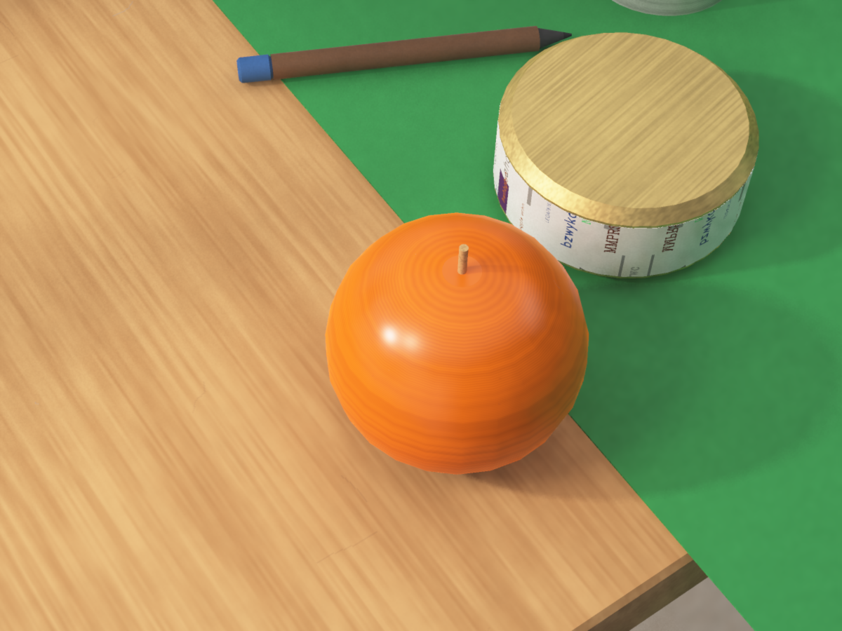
Would the pen @ column 396, row 53 be more than 10 in from the camera in this shot?
A. No
B. Yes
B
For this image, determine the depth of the can @ column 624, row 153.
A. 19.1 in
B. 12.3 in
A
So how far away from us is the point at column 466, row 367 in this picture?
A. 16.0 in
B. 28.4 in
A
